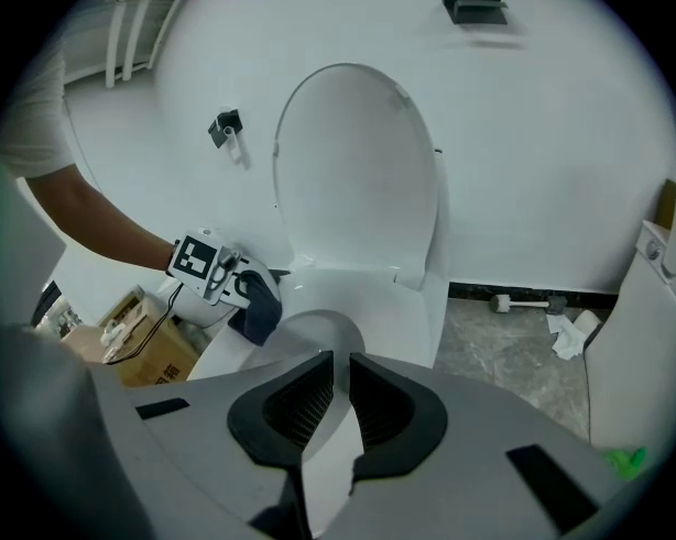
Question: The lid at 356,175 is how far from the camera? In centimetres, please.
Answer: 27.4 centimetres

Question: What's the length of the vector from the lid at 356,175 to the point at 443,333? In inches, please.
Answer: 24.4 inches

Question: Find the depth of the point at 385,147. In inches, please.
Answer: 8.9 inches

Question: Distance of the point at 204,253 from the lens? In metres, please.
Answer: 0.212 metres

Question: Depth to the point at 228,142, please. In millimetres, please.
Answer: 639 millimetres

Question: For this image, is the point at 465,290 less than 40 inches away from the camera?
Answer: Yes

